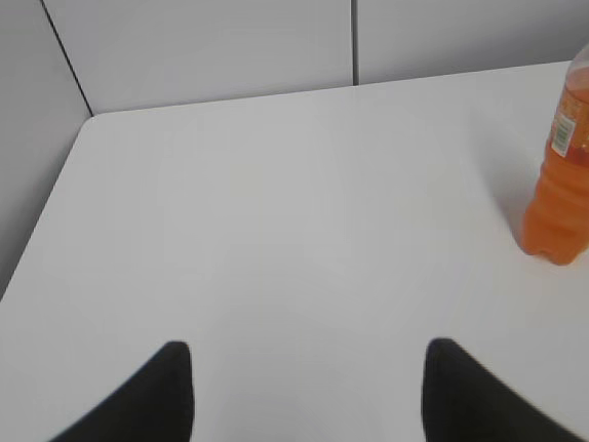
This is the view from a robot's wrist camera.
Operator: Gripper-to-label at pixel (x=586, y=130) alignment offset, please.
A. right: 0.212 m, up: 0.008 m
B. left: 0.212 m, up: 0.008 m
Robot: A
Operator: For this image, determine the depth of the label at pixel (x=586, y=130).
A. 0.829 m
B. 0.380 m
Robot: B
Operator: In image terms, is the bottle at pixel (x=584, y=159) left of the end effector?
A. Yes
B. No
Robot: B
